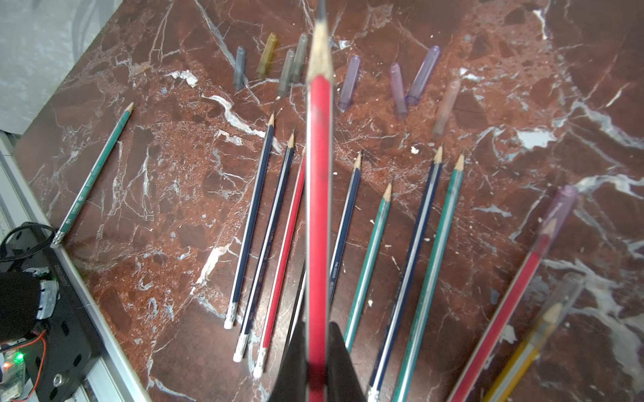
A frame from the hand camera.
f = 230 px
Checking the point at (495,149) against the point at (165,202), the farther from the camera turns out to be the point at (165,202).
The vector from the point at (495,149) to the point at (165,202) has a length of 11.7 inches.
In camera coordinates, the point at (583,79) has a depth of 6.2 inches.
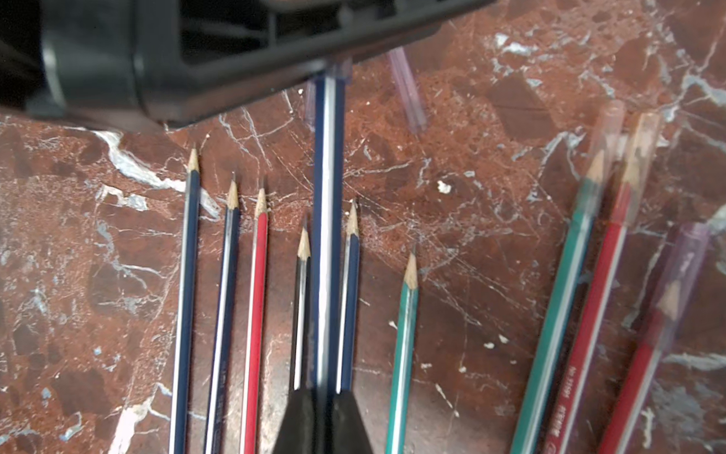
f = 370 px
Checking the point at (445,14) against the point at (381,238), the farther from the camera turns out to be the point at (381,238).
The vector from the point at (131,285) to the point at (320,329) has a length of 6.1 inches.
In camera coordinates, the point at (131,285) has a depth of 7.6 inches.
